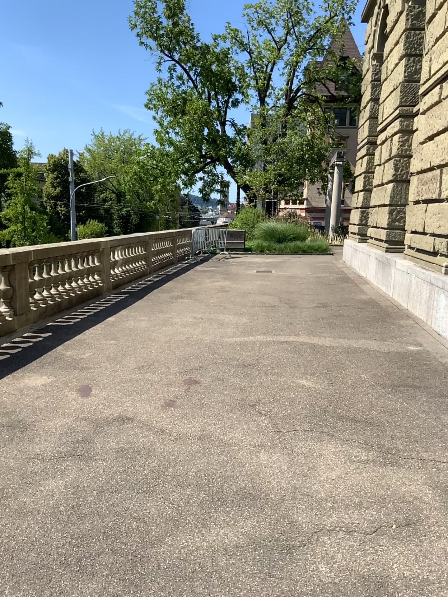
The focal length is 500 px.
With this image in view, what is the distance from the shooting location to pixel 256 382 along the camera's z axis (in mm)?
4598

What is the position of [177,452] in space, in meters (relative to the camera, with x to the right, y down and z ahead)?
(-0.30, 1.04, 3.23)

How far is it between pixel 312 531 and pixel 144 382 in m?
2.53

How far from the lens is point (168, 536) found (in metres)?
2.39

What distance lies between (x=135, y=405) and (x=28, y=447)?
88cm

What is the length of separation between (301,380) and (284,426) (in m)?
1.06

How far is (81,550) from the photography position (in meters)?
2.29

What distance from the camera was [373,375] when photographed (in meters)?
4.69

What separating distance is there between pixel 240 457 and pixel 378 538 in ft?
3.34

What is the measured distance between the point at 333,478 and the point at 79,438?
1.77m

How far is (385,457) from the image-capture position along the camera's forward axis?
10.3ft

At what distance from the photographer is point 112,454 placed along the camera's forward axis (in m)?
3.22

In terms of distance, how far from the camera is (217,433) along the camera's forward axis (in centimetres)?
350

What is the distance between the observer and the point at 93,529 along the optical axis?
2461 millimetres

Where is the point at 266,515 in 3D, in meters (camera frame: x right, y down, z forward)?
(0.22, 1.15, 2.56)

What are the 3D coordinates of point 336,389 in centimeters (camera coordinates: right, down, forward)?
(99, 85, 435)

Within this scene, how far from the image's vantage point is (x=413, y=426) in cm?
356
